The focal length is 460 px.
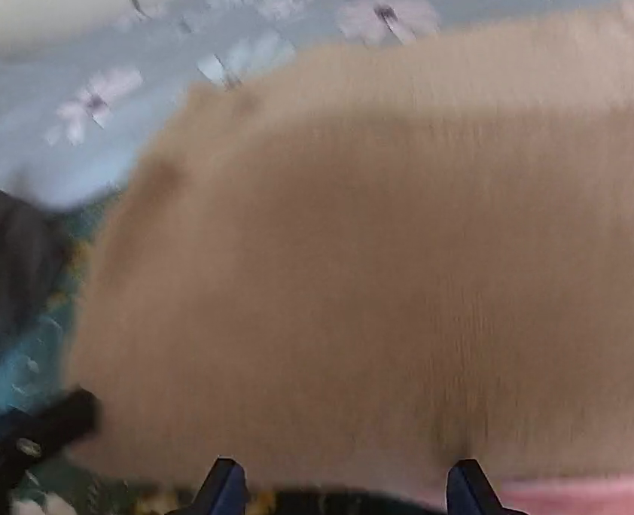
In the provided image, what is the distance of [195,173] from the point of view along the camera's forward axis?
0.687 ft

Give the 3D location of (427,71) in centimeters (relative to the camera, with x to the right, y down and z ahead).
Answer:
(4.6, -8.2, 18.7)

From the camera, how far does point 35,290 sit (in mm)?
458

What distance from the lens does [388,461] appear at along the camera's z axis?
0.121 metres

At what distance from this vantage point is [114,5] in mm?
1303

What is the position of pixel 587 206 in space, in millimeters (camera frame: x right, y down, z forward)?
(85, -20, 129)

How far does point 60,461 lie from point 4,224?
0.330m

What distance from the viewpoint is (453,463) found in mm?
114

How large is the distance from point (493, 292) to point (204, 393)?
0.314ft

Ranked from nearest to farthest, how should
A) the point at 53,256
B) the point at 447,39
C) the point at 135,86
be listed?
the point at 447,39 → the point at 53,256 → the point at 135,86

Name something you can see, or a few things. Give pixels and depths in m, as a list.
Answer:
- blurred beige garment [468, 268]: 0.131 m

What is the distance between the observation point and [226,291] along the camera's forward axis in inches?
6.19

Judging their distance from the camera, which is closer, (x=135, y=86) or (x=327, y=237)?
(x=327, y=237)

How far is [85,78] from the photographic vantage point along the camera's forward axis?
78.0cm

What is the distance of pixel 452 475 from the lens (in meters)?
0.103

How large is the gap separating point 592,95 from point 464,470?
151 mm

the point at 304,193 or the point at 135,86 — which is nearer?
the point at 304,193

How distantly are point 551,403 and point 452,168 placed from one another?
0.082 meters
